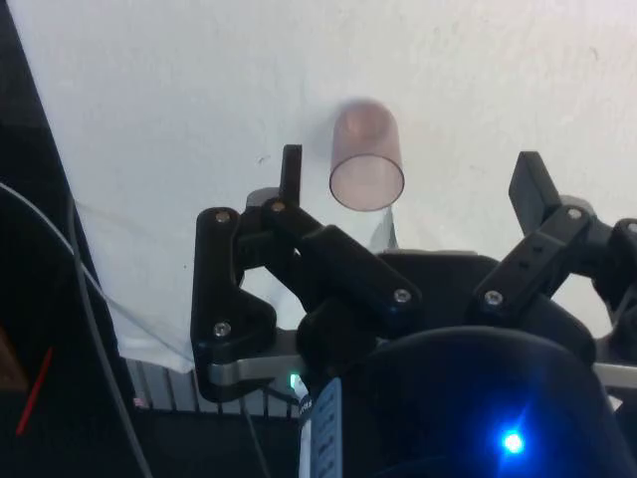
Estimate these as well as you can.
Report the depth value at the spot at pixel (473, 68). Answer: ~57.1cm.
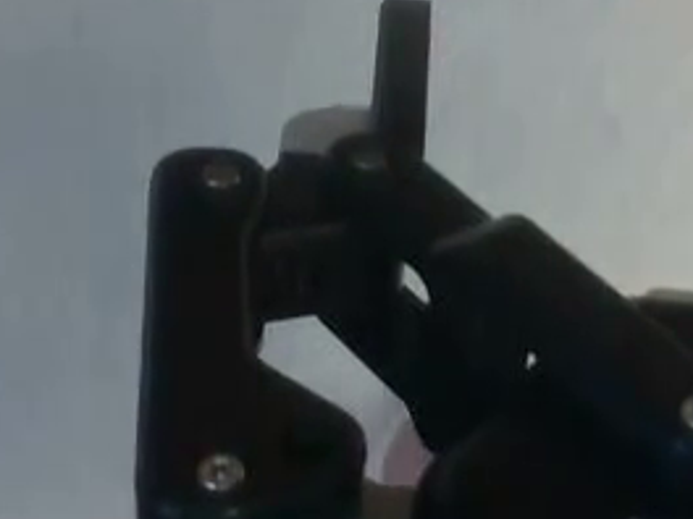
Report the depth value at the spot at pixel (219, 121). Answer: ~38.5cm.
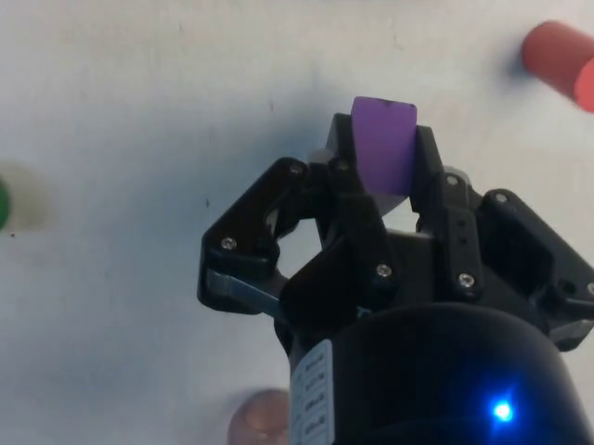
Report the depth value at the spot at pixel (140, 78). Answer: ~28.9cm.
